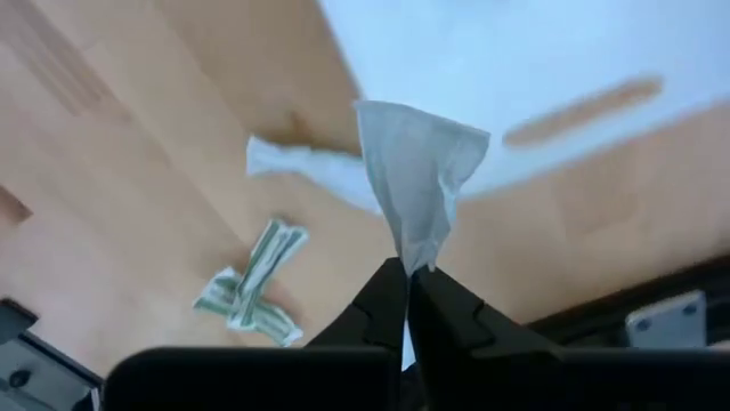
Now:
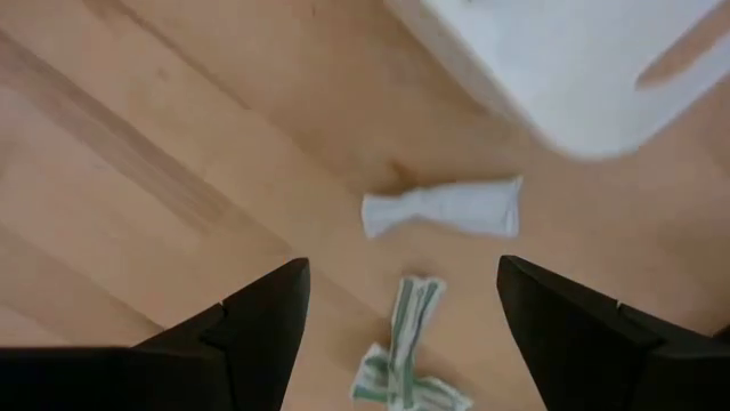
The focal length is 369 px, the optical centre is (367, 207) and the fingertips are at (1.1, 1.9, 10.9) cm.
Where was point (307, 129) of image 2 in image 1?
[213, 54]
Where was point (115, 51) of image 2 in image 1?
out of view
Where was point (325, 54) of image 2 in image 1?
out of view
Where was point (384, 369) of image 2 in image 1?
[233, 289]
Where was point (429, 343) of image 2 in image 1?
[281, 279]
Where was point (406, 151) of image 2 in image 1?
[307, 108]
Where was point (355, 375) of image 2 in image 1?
[204, 287]
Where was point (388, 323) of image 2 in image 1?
[247, 253]
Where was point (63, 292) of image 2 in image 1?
out of view
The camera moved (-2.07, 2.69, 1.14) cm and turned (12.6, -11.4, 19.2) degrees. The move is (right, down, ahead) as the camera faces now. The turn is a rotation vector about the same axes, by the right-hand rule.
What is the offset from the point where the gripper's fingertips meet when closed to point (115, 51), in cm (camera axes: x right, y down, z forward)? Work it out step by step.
In image 1: out of view, so can't triangulate
Depth by eye ~ 17.2 cm
Right of the camera ~ -11.9 cm
Down from the camera ~ -7.3 cm
From the fingertips = (right, down, depth) - fingertips = (-11.9, -7.3, 17.2) - (1.1, 1.9, 10.9) = (-13.0, -9.2, 6.3) cm
Is that point where the fingertips would close? no
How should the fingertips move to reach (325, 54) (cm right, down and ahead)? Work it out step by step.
In image 1: out of view, so can't triangulate
Depth by eye ~ 17.5 cm
Right of the camera = (x - centre x) * depth / focal length = (325 - 367) * 17.5 / 369 = -2.0 cm
Down from the camera = (y - centre y) * depth / focal length = (54 - 207) * 17.5 / 369 = -7.3 cm
From the fingertips = (right, down, depth) - fingertips = (-2.0, -7.3, 17.5) - (1.1, 1.9, 10.9) = (-3.1, -9.2, 6.6) cm
Is that point where the fingertips would close? no
